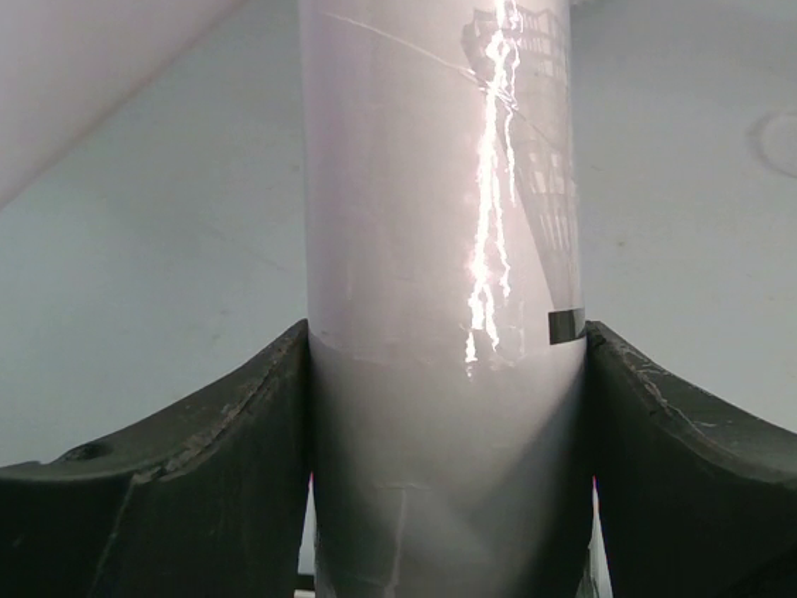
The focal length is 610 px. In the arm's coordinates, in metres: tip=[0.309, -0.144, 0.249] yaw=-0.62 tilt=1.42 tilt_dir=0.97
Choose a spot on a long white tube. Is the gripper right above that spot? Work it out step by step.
Long white tube: pixel (443, 248)
Going straight down, the gripper lands at: (454, 333)
Error right in the image ≈ 0.003 m
Error up in the image ≈ -0.004 m
Image right, in the arm's axes = (cos(yaw), sin(yaw)) = (cos(-0.62), sin(-0.62)) = (0.814, -0.581)
Image up, in the arm's axes = (-sin(yaw), cos(yaw)) = (0.581, 0.814)
Move = error right * image right + error up * image up = 0.003 * (0.814, -0.581) + (-0.004) * (0.581, 0.814) = (0.000, -0.005) m
New position = tip + move = (0.309, -0.144) + (0.000, -0.005) = (0.309, -0.149) m
Length of the move = sqrt(0.000^2 + (-0.005)^2) = 0.005 m
Lined up (within 0.02 m)? 0.005 < 0.02, so yes
